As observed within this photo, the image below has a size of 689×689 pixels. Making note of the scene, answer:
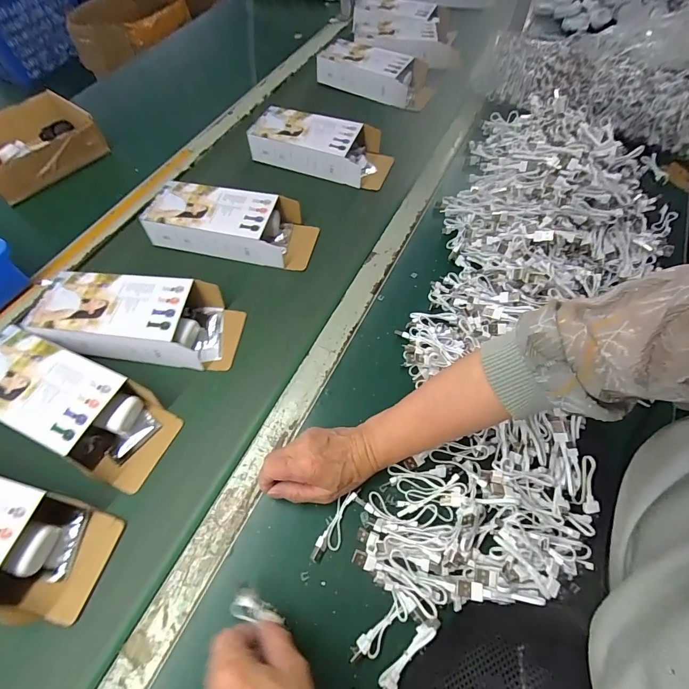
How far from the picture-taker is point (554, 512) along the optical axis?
369 millimetres

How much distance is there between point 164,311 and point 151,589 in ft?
1.016

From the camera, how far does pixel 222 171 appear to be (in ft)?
2.275

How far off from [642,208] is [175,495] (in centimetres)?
82.8

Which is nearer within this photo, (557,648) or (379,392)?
(557,648)

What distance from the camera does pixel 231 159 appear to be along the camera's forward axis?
0.699m

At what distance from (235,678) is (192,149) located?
0.785 metres

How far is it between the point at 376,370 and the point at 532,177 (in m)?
0.349

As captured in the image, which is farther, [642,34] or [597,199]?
[642,34]

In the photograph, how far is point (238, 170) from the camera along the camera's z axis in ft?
2.269

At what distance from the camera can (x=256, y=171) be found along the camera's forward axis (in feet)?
2.258

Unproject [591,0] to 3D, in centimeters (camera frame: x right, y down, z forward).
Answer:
(61.0, -85.1, 89.8)

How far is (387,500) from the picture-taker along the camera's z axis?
394 mm

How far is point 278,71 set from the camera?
827 mm

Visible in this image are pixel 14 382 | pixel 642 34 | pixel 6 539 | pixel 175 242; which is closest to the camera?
pixel 6 539

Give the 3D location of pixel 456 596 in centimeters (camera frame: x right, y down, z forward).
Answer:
(10.2, 22.9, 33.1)

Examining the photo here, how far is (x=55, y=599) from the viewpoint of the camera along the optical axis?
1.164ft

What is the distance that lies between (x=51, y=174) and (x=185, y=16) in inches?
70.29

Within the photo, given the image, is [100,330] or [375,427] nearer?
[375,427]

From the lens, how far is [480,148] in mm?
645

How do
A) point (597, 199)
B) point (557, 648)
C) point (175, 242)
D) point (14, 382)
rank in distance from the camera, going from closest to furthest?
point (557, 648), point (14, 382), point (597, 199), point (175, 242)

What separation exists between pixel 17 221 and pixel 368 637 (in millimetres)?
867

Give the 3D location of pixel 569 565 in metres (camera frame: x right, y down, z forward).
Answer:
(0.208, 0.205, 0.336)
